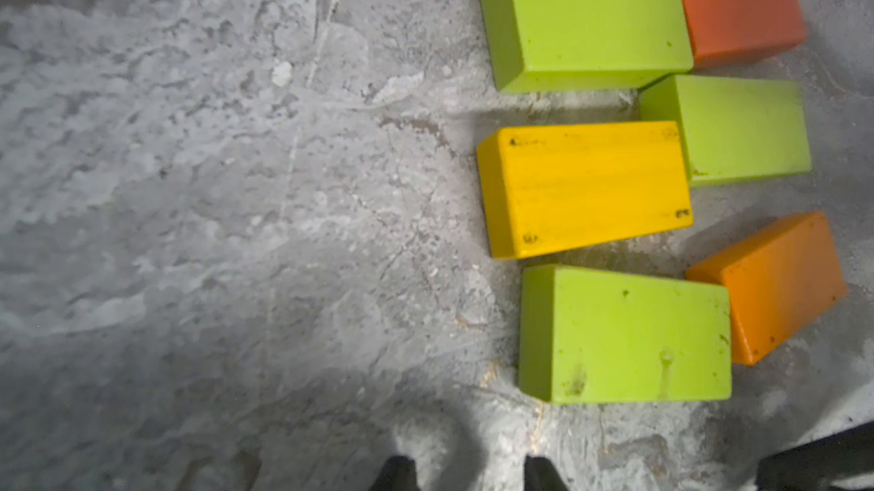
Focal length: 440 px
Ignore everything else; how wide is the yellow block at <582, 185>? -> approx. 2.7 cm
Now find how far the green block at <582, 18> is from the green brick at <740, 119>. -> approx. 5.9 cm
